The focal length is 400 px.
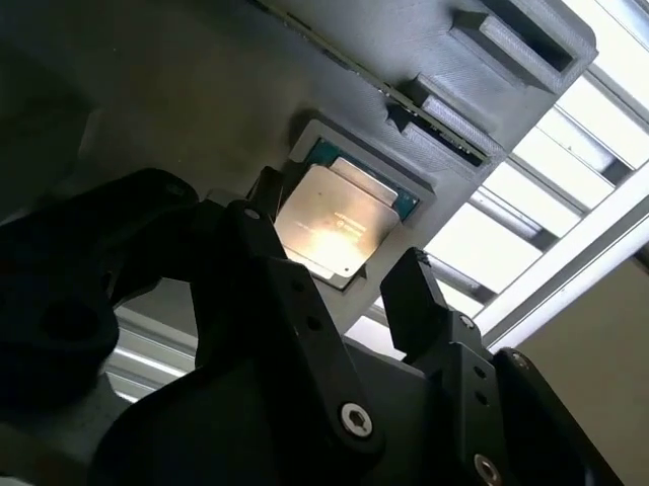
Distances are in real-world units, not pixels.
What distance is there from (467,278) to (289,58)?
0.13 m

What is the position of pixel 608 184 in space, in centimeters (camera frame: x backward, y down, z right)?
(-17.4, -2.5, 12.5)

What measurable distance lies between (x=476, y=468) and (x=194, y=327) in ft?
0.56

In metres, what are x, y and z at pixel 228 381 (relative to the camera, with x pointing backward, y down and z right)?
(-0.069, 0.024, -0.016)

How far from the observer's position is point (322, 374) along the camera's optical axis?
6.7cm

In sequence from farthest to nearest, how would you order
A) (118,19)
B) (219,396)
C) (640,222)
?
(640,222), (118,19), (219,396)

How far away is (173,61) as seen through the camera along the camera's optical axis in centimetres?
14.0

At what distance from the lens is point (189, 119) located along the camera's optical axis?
0.15 m

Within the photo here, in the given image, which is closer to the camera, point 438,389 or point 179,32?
point 438,389

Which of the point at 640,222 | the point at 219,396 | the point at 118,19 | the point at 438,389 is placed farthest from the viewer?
the point at 640,222

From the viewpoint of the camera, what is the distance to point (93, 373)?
2.37 inches

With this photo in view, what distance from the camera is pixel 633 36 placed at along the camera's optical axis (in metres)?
0.14

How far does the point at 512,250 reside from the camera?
19.2cm

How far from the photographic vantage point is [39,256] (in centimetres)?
6.7

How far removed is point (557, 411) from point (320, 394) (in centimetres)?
6.6

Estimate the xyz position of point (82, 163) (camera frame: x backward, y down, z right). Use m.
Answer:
(-0.159, -0.032, -0.097)

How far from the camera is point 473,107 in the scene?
0.15 m

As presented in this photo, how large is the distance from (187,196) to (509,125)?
0.397ft

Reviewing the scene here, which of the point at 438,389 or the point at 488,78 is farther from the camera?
the point at 488,78

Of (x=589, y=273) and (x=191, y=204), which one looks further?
(x=589, y=273)

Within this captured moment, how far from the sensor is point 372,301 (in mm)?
198

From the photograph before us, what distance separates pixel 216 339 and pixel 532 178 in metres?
0.15

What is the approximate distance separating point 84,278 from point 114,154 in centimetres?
10.8
